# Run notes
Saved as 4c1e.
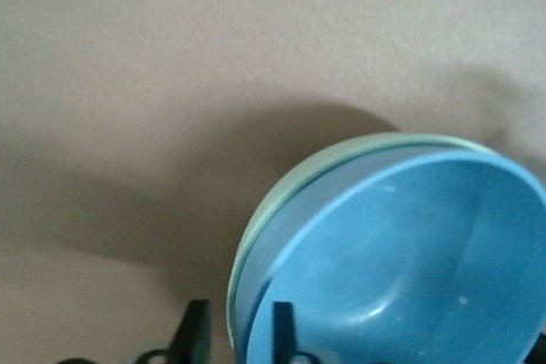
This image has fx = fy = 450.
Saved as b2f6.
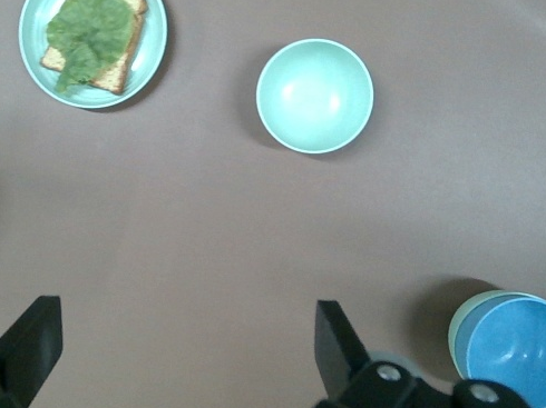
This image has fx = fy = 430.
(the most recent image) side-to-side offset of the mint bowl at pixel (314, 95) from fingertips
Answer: 13.3 centimetres to the right
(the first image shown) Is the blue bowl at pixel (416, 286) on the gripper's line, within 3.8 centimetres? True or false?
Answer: false
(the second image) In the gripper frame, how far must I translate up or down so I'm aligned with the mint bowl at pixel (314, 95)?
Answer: 11.1 centimetres up
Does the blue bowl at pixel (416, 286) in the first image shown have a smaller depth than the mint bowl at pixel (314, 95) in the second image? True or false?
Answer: true
